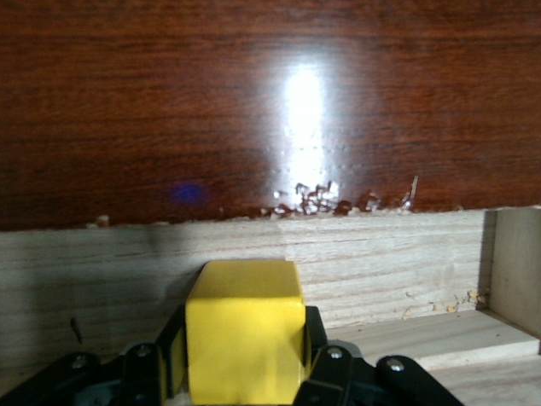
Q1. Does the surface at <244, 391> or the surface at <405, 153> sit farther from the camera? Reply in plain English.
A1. The surface at <244, 391> is further away.

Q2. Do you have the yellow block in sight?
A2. yep

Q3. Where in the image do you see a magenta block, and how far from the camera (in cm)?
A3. There isn't a magenta block in this view.

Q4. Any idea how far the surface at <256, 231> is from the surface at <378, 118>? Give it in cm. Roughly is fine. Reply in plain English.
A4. My estimate is 10 cm.

